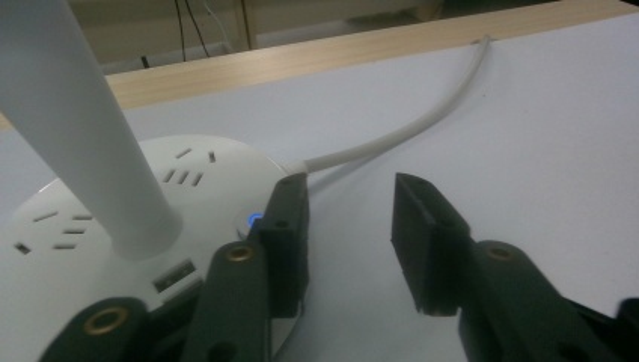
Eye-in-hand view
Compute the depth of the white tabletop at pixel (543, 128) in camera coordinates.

20.7cm

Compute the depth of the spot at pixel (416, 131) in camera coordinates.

20.2cm

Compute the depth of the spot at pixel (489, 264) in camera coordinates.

6.5cm

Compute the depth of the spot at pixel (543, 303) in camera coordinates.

5.5cm

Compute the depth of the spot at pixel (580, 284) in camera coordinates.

13.7cm

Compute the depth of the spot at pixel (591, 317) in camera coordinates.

6.3cm

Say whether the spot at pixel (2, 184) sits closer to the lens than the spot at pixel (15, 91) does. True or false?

False

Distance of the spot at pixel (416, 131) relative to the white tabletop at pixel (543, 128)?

8.3cm

